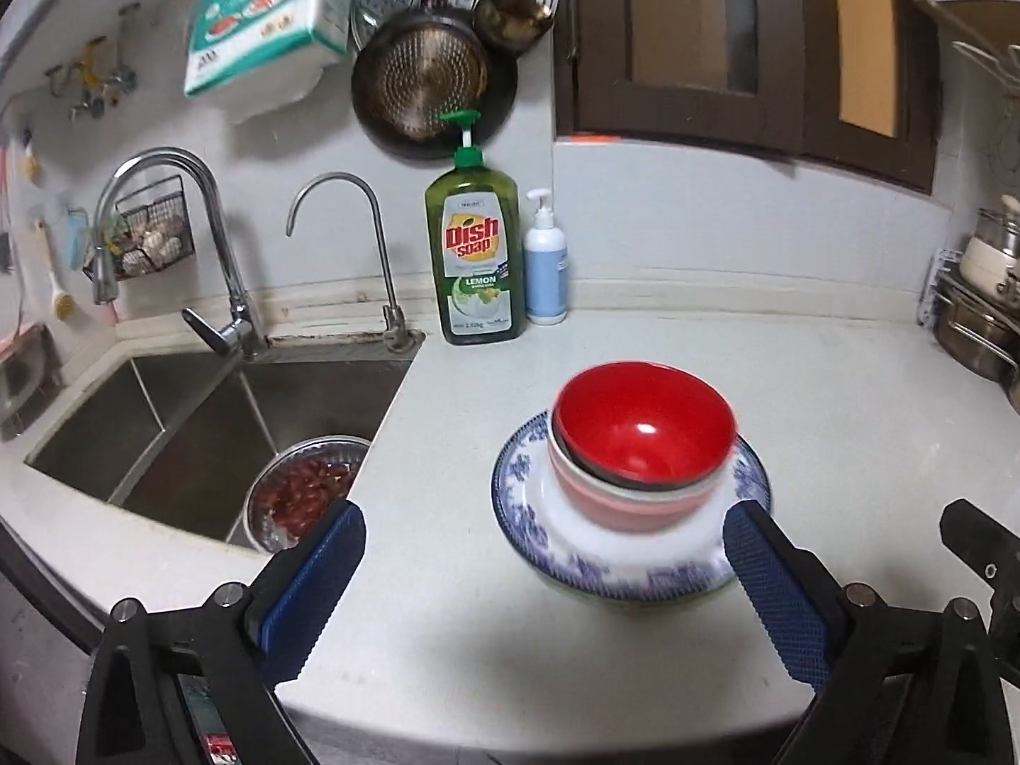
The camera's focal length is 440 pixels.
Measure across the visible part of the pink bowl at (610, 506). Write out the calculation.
True size ≈ 9.6 cm
Edge pixels: (554, 472), (700, 506)
Size in pixels = √((700 - 554)² + (506 - 472)²) = 150 px
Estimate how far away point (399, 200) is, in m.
0.56
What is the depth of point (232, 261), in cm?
51.7
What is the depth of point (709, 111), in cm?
48.4
